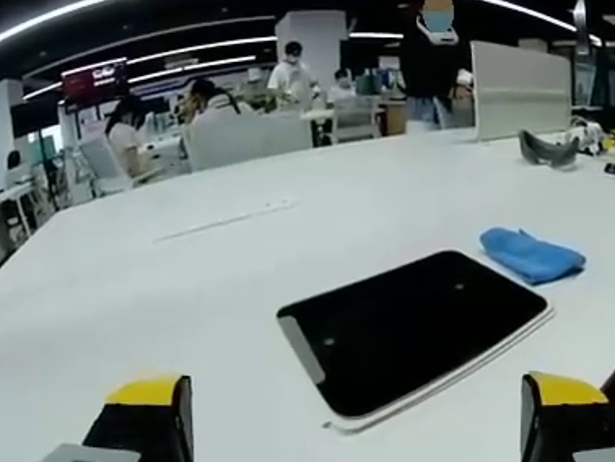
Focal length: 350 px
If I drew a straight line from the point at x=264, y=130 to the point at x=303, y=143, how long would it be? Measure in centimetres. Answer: About 15.7 cm.
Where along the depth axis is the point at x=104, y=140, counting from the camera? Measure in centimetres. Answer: About 180.5 cm.
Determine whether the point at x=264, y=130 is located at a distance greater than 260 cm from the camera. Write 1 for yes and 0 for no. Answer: 0
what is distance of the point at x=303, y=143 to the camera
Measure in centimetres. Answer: About 127.6 cm.
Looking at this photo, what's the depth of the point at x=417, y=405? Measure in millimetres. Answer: About 207 mm.
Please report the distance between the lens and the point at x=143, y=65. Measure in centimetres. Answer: About 513.6 cm.
